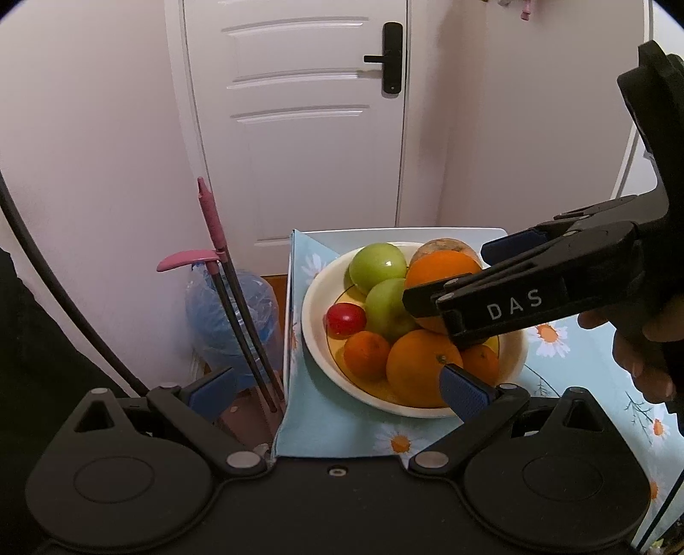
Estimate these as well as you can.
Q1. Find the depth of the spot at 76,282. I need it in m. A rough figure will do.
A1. Maybe 0.48 m.

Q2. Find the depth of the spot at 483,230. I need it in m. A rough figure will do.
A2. Maybe 0.36 m.

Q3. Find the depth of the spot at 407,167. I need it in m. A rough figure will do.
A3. Maybe 1.17 m.

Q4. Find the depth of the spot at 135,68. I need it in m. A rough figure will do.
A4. Maybe 0.58 m.

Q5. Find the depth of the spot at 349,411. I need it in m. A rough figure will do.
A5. Maybe 0.24 m.

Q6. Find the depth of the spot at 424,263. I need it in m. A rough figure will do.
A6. Maybe 0.21 m.

